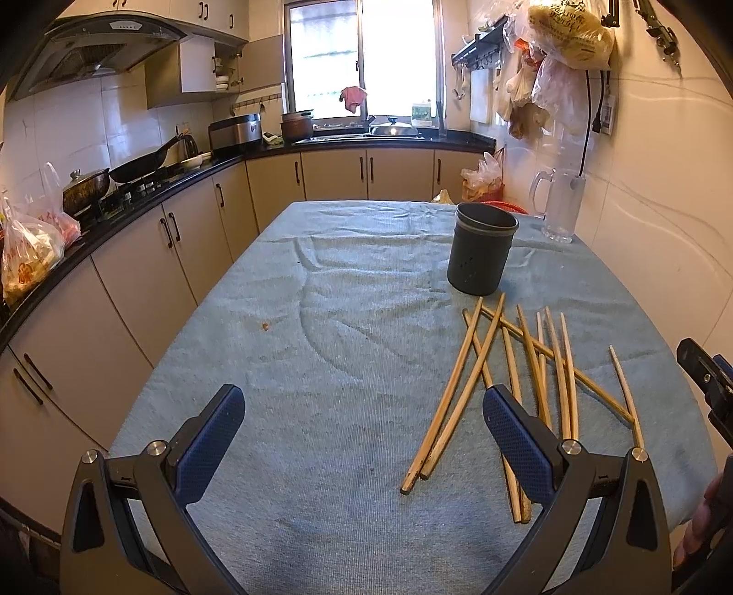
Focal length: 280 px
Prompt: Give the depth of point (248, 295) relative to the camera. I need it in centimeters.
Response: 34.9 centimeters

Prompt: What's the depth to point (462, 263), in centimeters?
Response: 33.3 centimeters

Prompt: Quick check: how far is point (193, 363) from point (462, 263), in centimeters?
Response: 33.2 centimeters

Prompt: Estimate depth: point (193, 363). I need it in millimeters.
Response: 255 millimeters

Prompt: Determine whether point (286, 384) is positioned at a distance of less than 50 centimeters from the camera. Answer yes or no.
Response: Yes

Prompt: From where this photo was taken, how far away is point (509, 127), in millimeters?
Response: 882 millimeters

